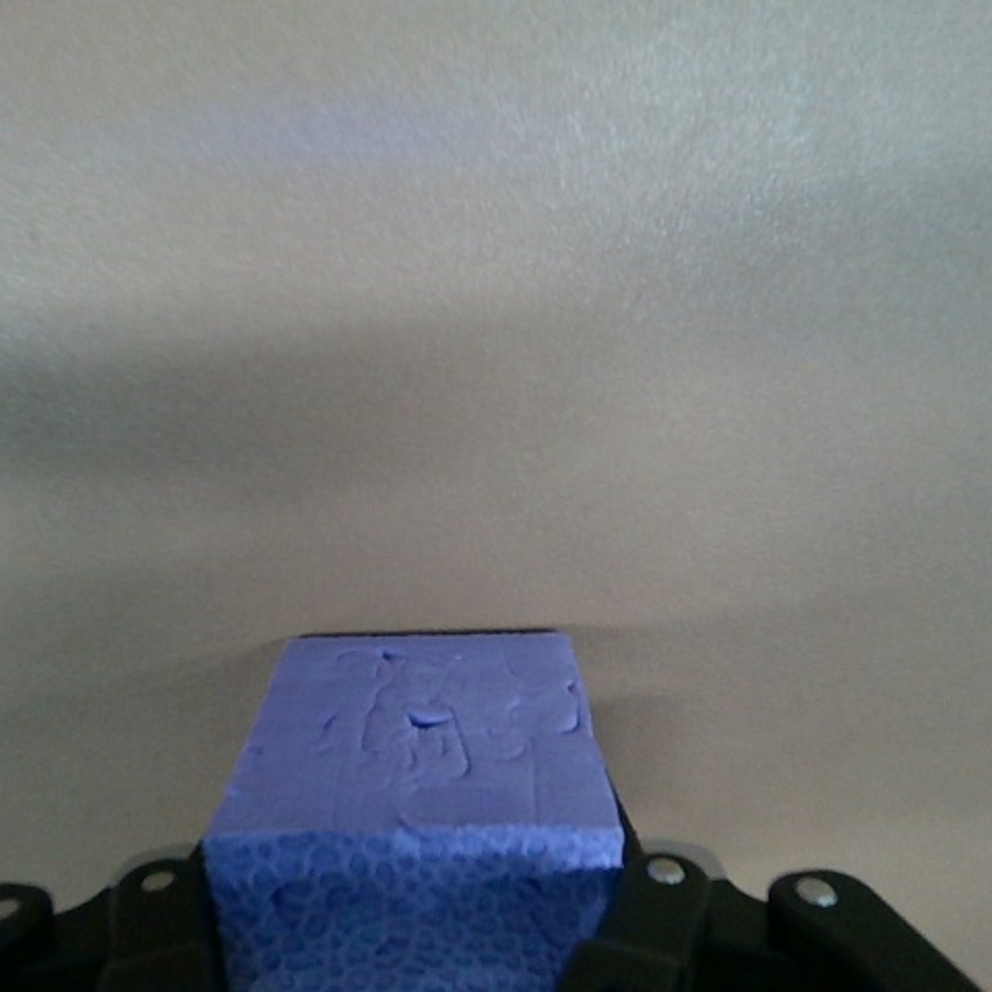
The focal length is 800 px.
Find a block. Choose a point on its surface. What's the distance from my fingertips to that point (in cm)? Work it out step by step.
Where the fingertips would meet: pixel (429, 790), depth: about 16.4 cm
Block: pixel (416, 835), depth: about 10.9 cm
Ahead = object depth - fingertip depth = 10.9 - 16.4 = -5.5 cm
Right of the fingertips: about 0.2 cm
Down from the fingertips: about -1.4 cm
Straight-line distance = sqrt(ahead^2 + right^2 + down^2) = sqrt((-5.5)^2 + 0.2^2 + (-1.4)^2) = 5.7 cm
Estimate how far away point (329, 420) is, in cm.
15.7
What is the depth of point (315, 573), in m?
0.165
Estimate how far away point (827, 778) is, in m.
0.184
